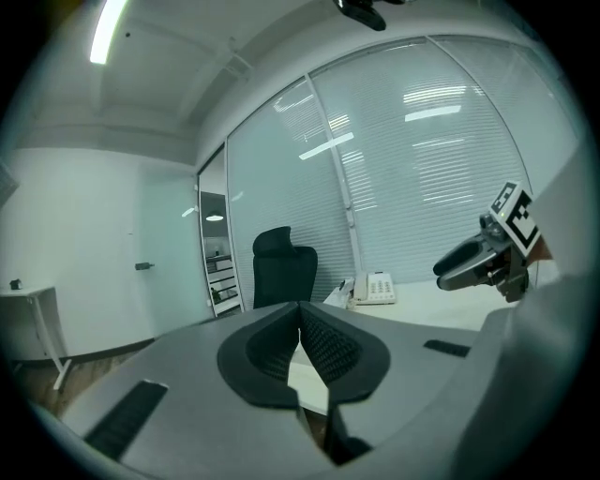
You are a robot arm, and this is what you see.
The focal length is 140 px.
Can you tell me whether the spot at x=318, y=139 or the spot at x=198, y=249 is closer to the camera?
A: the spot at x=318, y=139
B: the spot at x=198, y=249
A
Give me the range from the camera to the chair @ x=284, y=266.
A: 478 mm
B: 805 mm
B
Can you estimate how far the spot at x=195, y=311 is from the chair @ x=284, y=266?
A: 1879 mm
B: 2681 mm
A
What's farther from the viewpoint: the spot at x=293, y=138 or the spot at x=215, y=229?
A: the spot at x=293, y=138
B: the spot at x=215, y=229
B
